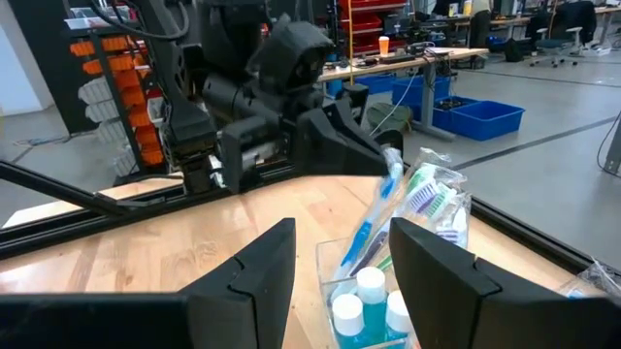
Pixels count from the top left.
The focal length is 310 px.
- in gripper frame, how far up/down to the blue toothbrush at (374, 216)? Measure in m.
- down 0.07m
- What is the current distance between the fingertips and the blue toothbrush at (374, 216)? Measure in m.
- 0.17m
